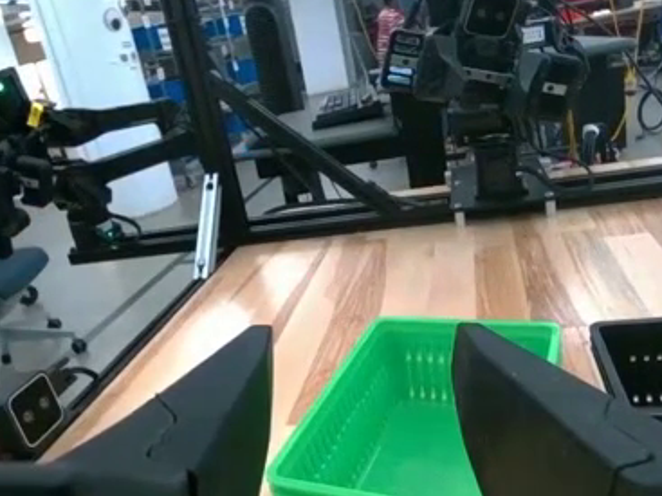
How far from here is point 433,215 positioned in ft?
2.371

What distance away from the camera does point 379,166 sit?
1.539 meters

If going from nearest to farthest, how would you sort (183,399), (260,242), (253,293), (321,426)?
(183,399)
(321,426)
(253,293)
(260,242)

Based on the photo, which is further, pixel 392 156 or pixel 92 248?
pixel 392 156

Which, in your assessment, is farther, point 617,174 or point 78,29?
point 78,29

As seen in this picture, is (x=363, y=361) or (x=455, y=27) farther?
(x=455, y=27)

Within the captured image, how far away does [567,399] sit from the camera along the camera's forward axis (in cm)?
7.4

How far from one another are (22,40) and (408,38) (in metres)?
4.030

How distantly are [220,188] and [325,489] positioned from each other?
1.963 ft

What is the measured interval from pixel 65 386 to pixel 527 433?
482 mm

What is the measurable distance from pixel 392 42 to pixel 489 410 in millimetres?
533

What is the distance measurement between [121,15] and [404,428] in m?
3.282

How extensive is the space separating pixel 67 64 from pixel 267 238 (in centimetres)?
263.2

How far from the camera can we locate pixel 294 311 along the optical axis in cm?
55.5

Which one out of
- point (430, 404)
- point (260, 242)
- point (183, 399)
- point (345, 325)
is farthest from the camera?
point (260, 242)

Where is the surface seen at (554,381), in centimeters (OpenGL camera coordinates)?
(3.0, -1.8, -8.0)

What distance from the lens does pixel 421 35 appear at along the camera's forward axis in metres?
0.572

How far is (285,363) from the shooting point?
1.546 ft

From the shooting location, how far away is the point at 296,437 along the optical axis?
0.278 metres

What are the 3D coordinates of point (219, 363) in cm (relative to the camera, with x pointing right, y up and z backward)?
(-1.7, -1.7, -8.6)

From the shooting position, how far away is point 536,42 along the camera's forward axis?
0.592 meters

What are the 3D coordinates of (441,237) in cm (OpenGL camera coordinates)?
(12.1, 1.2, -65.4)

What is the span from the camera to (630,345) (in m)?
0.341
